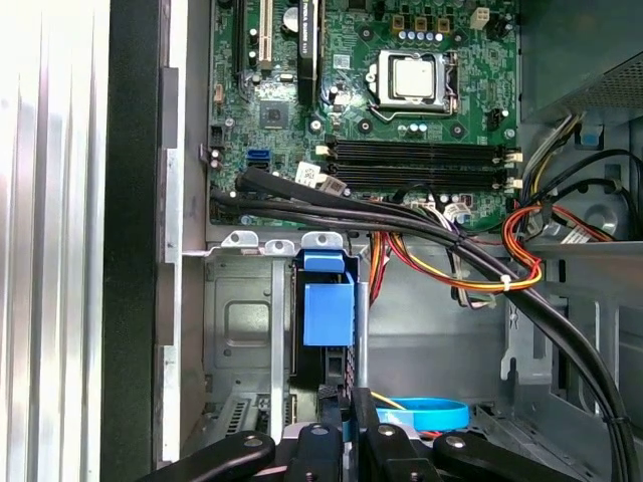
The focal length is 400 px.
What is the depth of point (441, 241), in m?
0.255
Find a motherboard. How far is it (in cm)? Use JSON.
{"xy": [360, 99], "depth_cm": 31.5}
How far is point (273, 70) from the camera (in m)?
0.310
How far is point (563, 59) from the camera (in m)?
0.282
